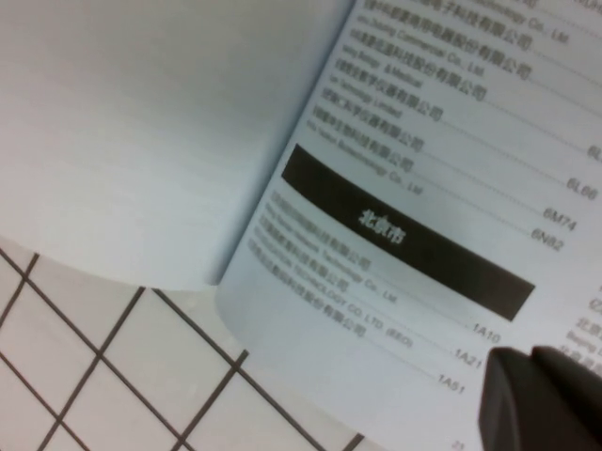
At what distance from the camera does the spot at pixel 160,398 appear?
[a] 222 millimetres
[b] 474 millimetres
a

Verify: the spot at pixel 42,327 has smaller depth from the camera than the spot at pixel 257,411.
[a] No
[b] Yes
a

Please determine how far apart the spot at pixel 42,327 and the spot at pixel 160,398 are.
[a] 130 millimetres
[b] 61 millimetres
b

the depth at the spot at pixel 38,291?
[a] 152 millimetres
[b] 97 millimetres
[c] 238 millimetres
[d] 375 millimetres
c

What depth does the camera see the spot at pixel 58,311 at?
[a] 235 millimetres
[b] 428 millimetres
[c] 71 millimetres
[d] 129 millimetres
a

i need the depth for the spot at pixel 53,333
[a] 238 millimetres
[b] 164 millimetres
a

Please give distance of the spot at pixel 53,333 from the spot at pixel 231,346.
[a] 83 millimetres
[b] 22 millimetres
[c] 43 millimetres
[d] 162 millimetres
a

